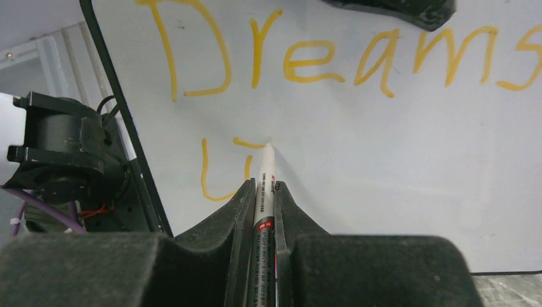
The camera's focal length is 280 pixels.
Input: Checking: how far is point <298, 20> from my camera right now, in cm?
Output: About 15 cm from the camera.
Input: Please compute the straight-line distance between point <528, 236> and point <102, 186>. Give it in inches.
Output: Straight line: 18 in.
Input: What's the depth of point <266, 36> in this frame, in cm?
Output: 15 cm from the camera.
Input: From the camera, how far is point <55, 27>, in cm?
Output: Depth: 45 cm.
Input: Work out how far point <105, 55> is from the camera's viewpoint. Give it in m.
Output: The camera is 0.15 m from point <105, 55>.
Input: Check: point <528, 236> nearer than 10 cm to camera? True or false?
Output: false
